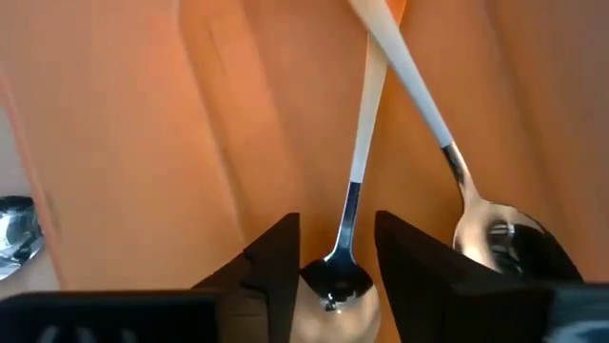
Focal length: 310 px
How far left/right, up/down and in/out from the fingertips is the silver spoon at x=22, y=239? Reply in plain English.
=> Move 135 mm to the left, 18 mm down and 17 mm forward.
